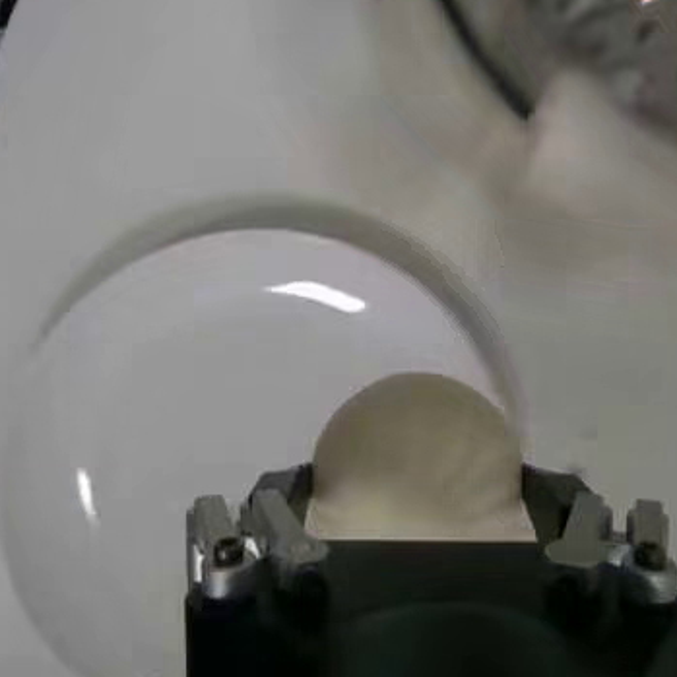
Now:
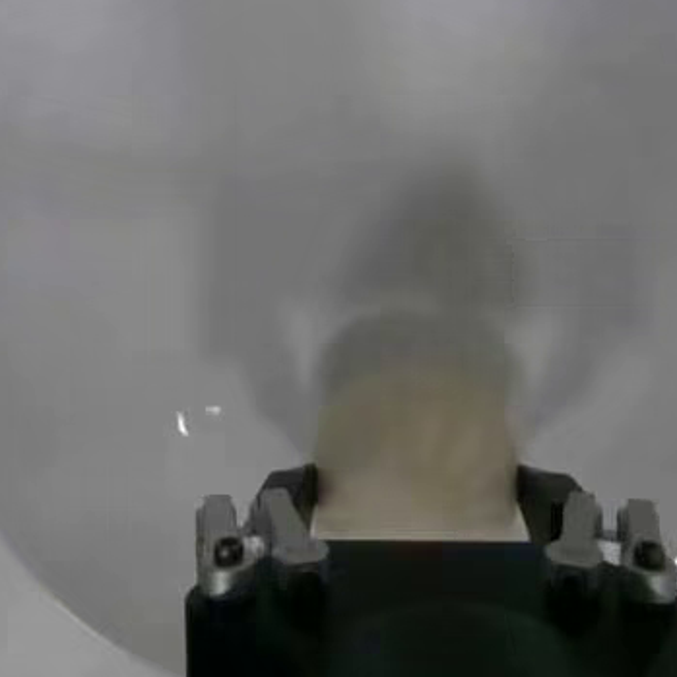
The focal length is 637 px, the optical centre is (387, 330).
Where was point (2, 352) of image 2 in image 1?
[13, 448]
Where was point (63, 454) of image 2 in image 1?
[25, 512]
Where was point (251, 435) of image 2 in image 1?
[130, 528]
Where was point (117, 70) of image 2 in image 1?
[130, 327]
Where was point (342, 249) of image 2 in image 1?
[215, 447]
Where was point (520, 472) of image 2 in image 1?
on the gripper
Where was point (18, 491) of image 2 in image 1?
out of view
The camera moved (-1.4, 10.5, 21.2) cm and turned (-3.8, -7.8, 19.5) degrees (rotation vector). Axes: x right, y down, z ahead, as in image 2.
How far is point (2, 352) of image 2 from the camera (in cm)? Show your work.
Same point in image 1: (13, 448)
Lens distortion: small
Corrected for the turn = (13, 448) rotated by (3.8, 7.8, -19.5) degrees = (173, 494)
Disparity in x = 173 − 2 = 171 px
Pixels from centre = 173 − 387 = -214 px
Depth = (focal length × move right − pixels from centre × move ahead) ÷ disparity = (637 × (-1.4) − (-214) × 21.2) ÷ 171 = (-891.8 − (-4536.8)) ÷ 171 = 3645 ÷ 171 = 21.3 cm
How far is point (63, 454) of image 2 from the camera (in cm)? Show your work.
Same point in image 1: (25, 512)
Lens distortion: small
Corrected for the turn = (25, 512) rotated by (3.8, 7.8, -19.5) degrees = (203, 546)
Disparity in x = 203 − 63 = 140 px
Pixels from centre = 203 − 387 = -184 px
Depth = (focal length × move right − pixels from centre × move ahead) ÷ disparity = (637 × (-1.4) − (-184) × 21.2) ÷ 140 = (-891.8 − (-3900.8)) ÷ 140 = 3009 ÷ 140 = 21.5 cm
